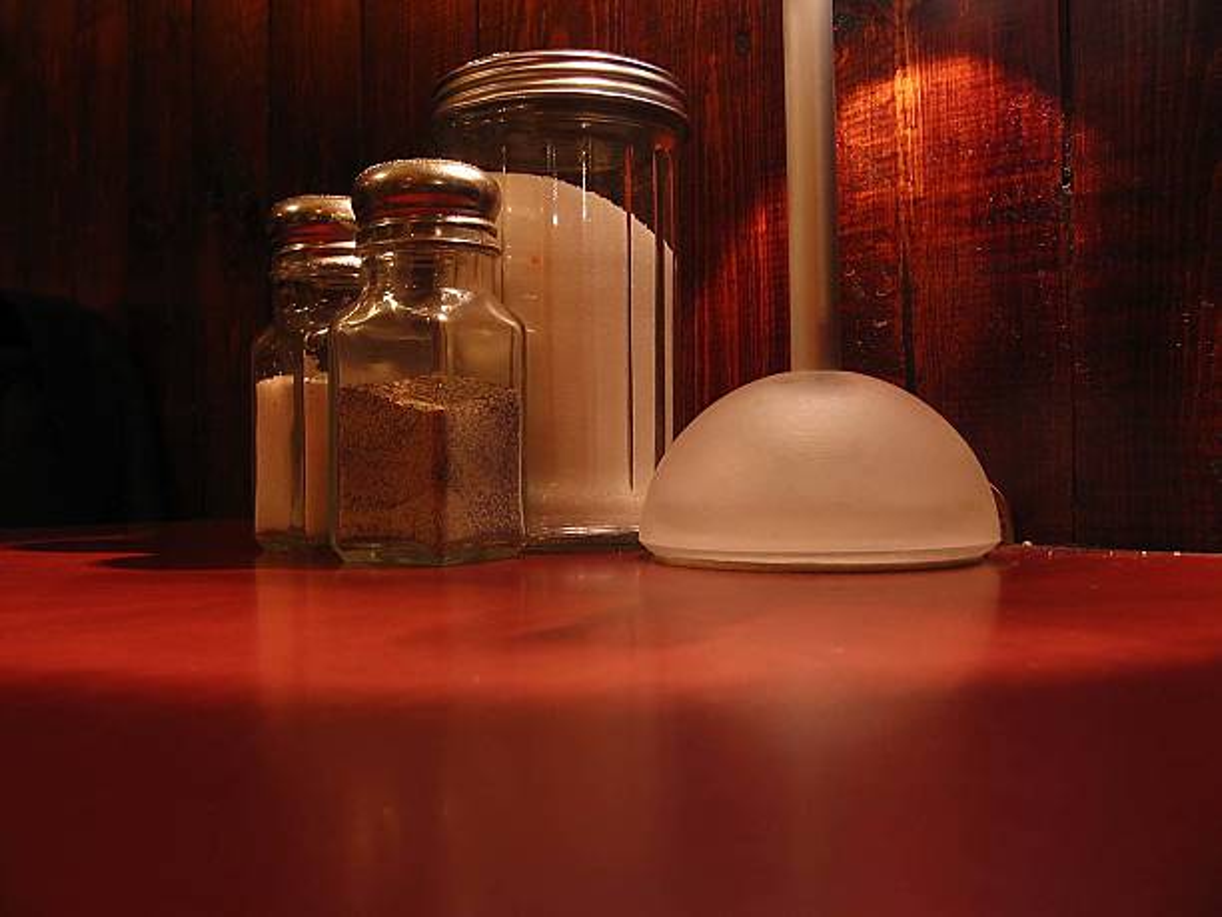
Determine the physical width of the salt shaker near (x=426, y=376). No need to be exact.
=> I'd say 0.05 m.
length the salt shaker near (x=426, y=376) please
No need to be exact.
=> Looks like 0.10 m.
In the actual world, the metal jar lid near (x=564, y=84) is how far from the salt shaker near (x=426, y=376)? No need to be exact.
=> About 0.09 m, straight-line.
how long the metal jar lid near (x=564, y=84) in real life
No need to be exact.
=> Maybe 0.07 m.
What depth does the camera see the metal jar lid near (x=564, y=84) at? No need to be exact.
=> 0.48 m.
